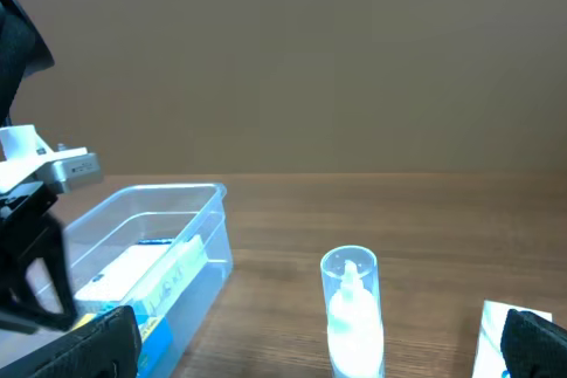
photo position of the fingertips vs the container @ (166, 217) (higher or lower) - lower
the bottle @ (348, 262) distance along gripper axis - 0.09 m
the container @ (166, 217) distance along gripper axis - 0.30 m
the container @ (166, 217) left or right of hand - left
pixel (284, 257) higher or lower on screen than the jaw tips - higher
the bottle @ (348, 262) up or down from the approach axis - down
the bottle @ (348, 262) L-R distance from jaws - 0.01 m to the right
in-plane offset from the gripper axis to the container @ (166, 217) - 0.19 m to the left and 0.13 m down
